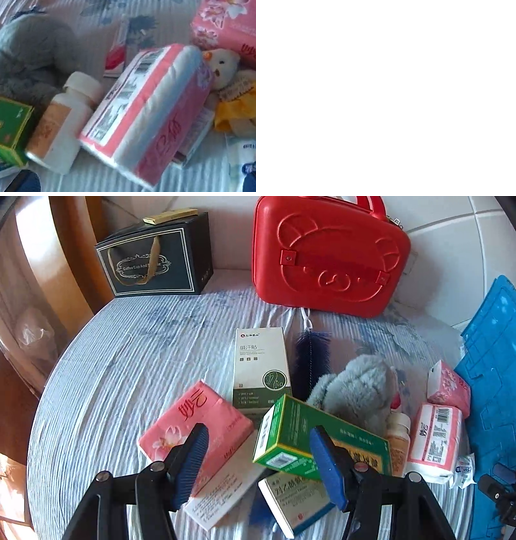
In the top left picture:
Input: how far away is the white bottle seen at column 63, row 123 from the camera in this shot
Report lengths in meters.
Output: 0.225 meters.
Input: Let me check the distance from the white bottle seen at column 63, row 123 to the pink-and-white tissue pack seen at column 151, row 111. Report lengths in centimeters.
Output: 9.2 centimeters.
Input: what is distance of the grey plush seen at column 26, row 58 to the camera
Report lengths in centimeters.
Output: 24.2 centimeters.
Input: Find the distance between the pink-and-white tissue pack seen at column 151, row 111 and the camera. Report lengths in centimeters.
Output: 18.4 centimeters.
